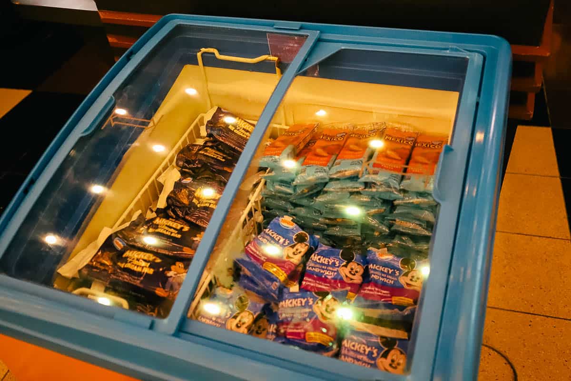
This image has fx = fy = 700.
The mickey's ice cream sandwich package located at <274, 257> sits 47 inches from the camera.
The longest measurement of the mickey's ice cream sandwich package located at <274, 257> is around 5 inches.
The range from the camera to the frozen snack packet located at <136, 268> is 45 inches.
